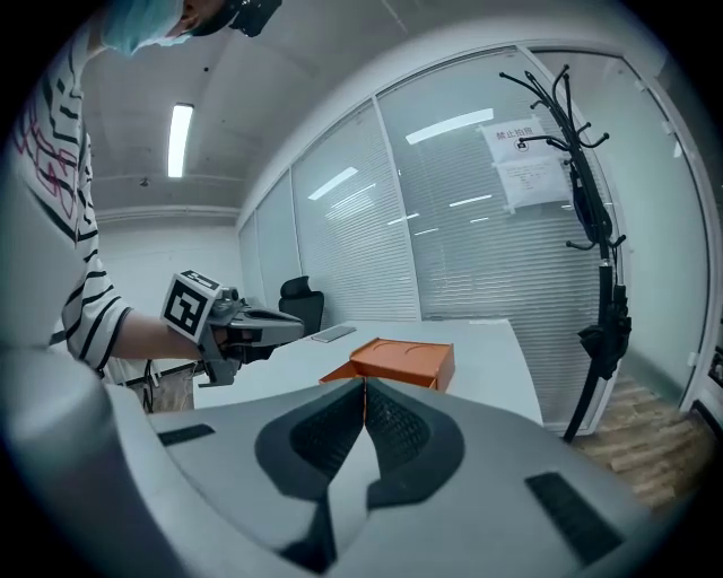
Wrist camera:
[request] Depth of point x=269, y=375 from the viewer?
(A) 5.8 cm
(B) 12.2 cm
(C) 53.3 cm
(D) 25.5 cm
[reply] C
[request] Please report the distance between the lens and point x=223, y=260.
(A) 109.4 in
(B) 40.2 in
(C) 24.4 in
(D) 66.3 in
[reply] A
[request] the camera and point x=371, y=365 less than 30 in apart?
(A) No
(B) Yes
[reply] B
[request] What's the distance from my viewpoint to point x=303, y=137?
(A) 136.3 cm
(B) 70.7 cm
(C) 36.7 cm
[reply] A
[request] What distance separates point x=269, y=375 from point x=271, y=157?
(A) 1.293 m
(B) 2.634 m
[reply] B
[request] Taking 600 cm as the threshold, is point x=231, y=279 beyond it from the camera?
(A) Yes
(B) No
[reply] B
